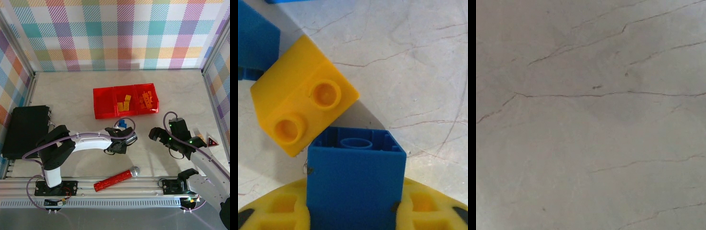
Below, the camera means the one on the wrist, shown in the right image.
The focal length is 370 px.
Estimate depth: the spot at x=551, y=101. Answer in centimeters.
It's roughly 18.2 cm from the lens.

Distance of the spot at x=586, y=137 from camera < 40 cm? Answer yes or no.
yes

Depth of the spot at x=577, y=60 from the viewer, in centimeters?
I'd estimate 17.9 cm.

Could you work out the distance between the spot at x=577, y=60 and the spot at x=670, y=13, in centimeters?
That's roughly 4.4 cm.

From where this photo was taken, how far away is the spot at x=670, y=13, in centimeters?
About 16.6 cm.

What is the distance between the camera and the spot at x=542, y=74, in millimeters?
Around 185 mm.

